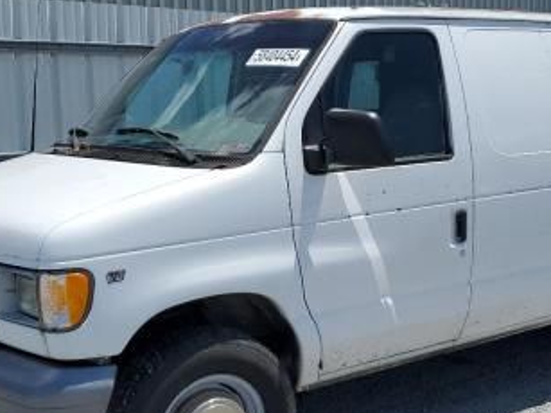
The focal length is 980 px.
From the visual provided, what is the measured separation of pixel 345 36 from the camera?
465 cm

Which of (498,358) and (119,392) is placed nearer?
(119,392)

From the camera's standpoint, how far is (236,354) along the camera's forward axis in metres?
4.18

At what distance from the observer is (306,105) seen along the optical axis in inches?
175

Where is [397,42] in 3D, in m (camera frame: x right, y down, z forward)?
(0.61, -0.81, 4.87)

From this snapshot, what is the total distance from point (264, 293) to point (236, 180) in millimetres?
511

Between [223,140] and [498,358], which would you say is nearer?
[223,140]

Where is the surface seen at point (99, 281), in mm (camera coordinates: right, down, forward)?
(-681, 292, 3847)

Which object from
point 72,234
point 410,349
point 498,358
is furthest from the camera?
point 498,358

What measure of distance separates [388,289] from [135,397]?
1372mm

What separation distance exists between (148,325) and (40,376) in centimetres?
51

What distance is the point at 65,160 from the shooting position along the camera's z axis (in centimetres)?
485

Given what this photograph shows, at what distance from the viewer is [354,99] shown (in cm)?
468

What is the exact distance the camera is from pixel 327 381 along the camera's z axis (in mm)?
4624

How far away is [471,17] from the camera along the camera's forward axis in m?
5.19

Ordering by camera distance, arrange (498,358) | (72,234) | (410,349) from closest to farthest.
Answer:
(72,234) → (410,349) → (498,358)

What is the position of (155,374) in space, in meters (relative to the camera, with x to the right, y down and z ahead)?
(-0.49, 0.69, 4.01)

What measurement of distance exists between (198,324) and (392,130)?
1.37 metres

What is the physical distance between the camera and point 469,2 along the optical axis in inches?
705

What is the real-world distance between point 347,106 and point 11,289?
1730 mm

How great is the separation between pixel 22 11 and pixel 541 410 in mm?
5769

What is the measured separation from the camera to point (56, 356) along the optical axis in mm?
3868

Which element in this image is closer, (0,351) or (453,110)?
(0,351)
